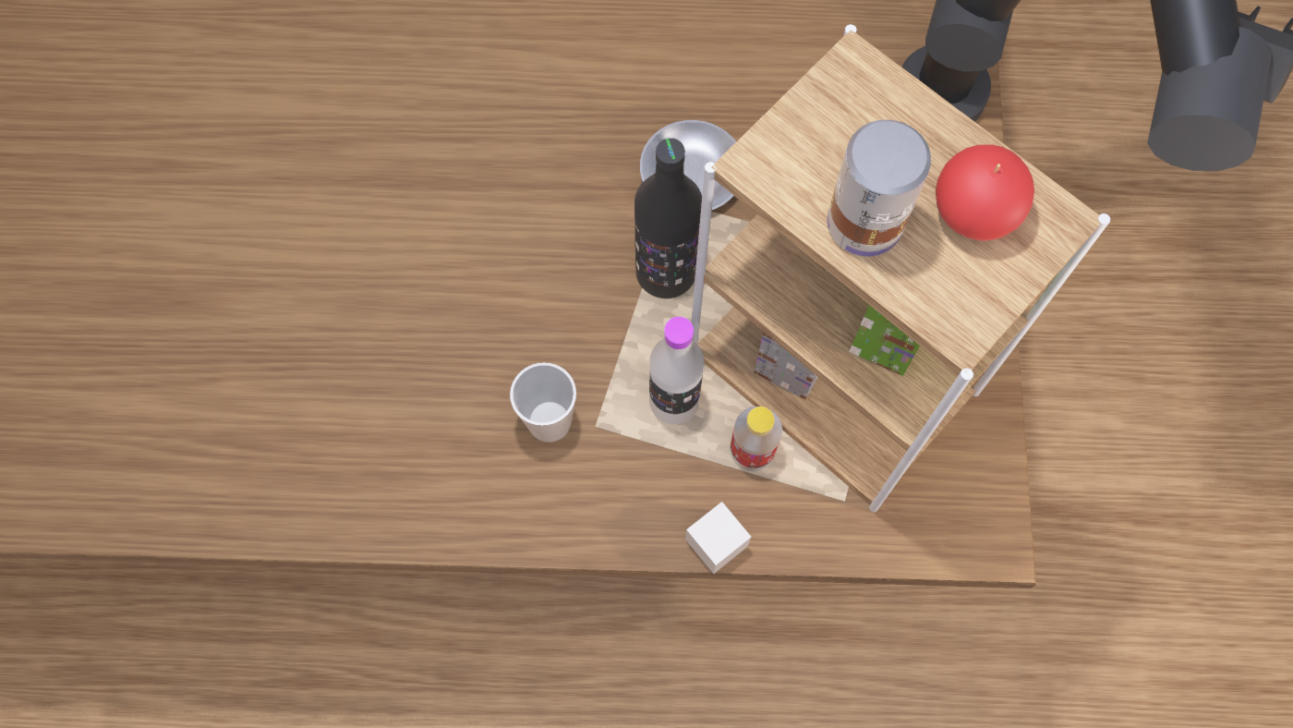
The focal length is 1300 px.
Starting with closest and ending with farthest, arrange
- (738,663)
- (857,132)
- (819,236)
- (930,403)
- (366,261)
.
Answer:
(857,132) < (819,236) < (930,403) < (366,261) < (738,663)

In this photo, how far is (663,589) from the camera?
210.2 cm

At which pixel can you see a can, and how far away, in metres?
(877, 187), 0.998 metres

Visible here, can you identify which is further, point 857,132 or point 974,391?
point 974,391

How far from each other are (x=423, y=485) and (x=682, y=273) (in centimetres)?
39.4

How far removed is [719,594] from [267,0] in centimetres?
112.3

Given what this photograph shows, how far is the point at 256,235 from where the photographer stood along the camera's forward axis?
163.5 cm

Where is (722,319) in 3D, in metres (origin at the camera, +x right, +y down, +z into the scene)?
(0.093, -0.054, 1.578)

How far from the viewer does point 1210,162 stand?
3.878 feet

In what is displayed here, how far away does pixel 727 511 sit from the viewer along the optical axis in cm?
146.2

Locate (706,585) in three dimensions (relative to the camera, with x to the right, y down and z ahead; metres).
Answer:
(0.098, 0.358, 2.105)

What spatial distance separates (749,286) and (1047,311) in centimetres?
109.6

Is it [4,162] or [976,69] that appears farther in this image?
[4,162]

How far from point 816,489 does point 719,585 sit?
2.052 feet

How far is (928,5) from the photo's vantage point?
175.3cm

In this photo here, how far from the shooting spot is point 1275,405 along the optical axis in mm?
2210

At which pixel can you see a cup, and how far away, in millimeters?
(544, 400), 1550 millimeters

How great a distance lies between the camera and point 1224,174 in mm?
2360

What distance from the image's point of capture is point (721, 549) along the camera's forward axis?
1.448 meters
